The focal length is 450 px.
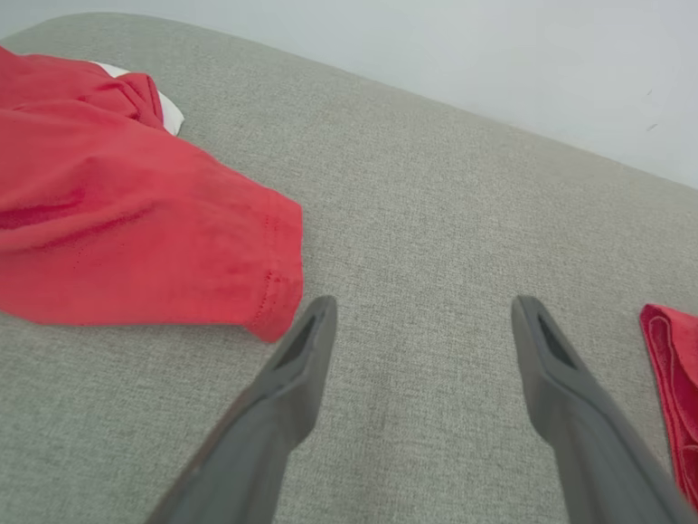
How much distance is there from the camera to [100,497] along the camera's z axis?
0.522 feet

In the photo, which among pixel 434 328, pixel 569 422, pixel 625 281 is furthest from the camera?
pixel 625 281

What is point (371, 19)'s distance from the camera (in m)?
0.522

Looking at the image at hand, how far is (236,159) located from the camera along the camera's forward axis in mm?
272

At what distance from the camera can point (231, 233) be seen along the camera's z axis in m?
0.191

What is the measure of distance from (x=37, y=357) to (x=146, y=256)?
0.185 feet

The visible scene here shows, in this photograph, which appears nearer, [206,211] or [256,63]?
[206,211]

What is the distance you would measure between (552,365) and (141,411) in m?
0.156

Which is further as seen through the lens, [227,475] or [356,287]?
[356,287]

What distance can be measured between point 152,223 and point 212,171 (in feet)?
0.127

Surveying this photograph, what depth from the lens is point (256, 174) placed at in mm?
267

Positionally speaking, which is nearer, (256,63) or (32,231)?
(32,231)

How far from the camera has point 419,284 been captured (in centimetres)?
22.8

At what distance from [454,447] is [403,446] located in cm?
2.2

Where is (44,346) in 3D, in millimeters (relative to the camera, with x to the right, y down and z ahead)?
(-116, 32, 185)

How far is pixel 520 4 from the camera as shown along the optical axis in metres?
0.474

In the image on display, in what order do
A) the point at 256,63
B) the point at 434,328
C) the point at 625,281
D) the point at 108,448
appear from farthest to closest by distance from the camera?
1. the point at 256,63
2. the point at 625,281
3. the point at 434,328
4. the point at 108,448

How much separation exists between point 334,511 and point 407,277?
113 millimetres

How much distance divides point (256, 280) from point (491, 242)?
0.143 meters

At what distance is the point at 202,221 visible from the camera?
0.183 metres

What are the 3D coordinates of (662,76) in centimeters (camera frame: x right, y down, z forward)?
(38.1, -22.9, 48.7)

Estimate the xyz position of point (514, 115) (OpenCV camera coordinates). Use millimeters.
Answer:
(216, -195, 560)

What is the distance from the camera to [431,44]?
1.720ft
